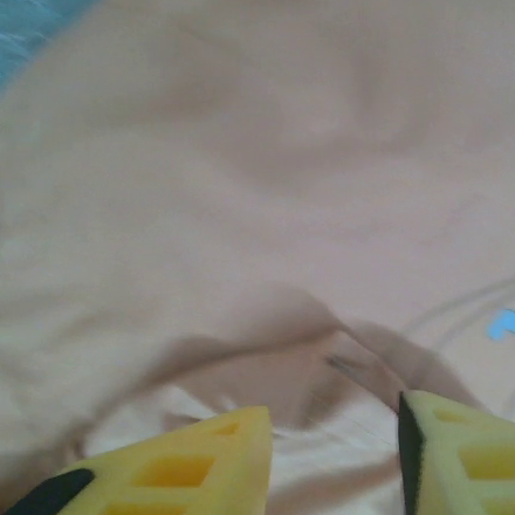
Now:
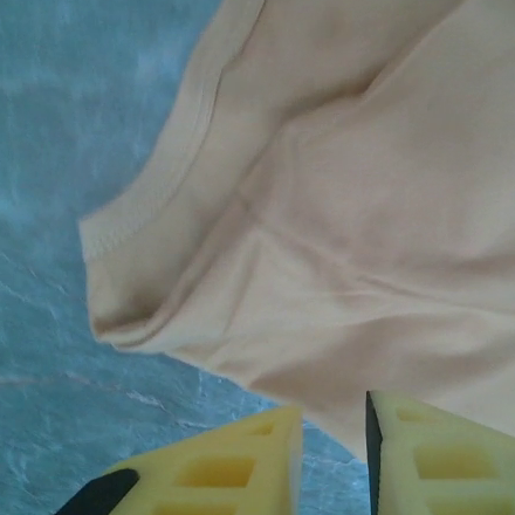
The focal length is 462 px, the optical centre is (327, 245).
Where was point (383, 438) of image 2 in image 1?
on the gripper
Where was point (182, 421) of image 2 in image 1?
out of view
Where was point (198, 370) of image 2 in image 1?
out of view
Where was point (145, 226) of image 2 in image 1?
out of view
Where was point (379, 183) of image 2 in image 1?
hidden
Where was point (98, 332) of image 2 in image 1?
out of view
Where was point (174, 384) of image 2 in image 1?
out of view
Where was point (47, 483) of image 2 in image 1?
out of view
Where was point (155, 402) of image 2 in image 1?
out of view
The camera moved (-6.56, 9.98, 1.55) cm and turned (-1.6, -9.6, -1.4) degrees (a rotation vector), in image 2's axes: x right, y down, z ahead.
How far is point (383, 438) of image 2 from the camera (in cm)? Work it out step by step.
Match in image 1: it moves with the camera, so can't triangulate
Depth by eye ≈ 6.9 cm
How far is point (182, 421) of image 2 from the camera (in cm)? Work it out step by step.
Match in image 1: out of view, so can't triangulate
Depth by eye ≈ 18.9 cm
